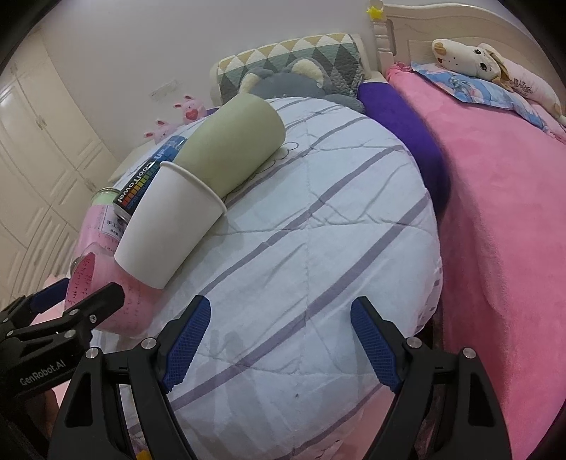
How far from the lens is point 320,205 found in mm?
164

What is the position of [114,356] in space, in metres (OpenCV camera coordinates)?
(-0.066, 0.046, 0.060)

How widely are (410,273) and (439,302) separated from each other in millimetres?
473

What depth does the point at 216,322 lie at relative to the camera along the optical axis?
0.134 metres

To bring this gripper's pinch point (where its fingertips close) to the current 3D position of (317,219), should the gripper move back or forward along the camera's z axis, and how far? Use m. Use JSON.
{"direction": "forward", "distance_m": 0.029}

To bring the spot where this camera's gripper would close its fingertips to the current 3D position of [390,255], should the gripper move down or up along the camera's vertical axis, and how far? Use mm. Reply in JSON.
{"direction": "up", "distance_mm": 28}

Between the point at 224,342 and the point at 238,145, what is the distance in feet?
0.518

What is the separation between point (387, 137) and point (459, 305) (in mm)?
386

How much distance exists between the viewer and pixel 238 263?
156mm

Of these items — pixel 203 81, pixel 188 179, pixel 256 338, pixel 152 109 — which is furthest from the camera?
pixel 152 109

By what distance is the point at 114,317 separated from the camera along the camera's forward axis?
120mm

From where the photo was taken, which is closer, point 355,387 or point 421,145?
point 355,387

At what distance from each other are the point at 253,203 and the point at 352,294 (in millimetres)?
114

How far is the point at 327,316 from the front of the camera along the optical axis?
118 millimetres

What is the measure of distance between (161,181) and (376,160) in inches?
7.18

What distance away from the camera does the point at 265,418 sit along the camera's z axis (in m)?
0.093

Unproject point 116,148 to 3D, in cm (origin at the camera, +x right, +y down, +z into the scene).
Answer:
(-149.1, -86.0, 144.3)

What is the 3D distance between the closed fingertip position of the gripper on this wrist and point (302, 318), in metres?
0.016

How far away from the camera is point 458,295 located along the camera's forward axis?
0.342 meters

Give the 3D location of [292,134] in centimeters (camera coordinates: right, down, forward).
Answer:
(1.5, -13.0, 24.1)

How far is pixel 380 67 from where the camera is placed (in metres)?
0.700

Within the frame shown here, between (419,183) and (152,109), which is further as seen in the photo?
(152,109)

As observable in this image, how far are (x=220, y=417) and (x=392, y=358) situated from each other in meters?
0.103

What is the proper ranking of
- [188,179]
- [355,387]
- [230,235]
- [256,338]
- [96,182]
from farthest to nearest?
[96,182] → [230,235] → [188,179] → [256,338] → [355,387]

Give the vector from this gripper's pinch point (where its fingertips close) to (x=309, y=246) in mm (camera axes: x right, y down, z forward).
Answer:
(19, -34, 17)

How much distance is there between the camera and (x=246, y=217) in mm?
181

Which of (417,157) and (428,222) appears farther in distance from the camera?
(417,157)
